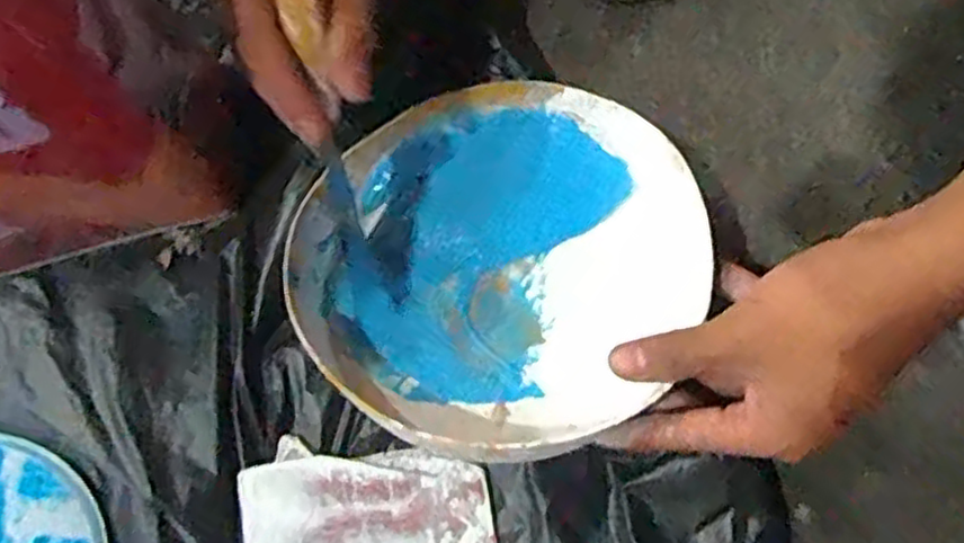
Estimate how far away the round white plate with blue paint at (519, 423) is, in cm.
41.0
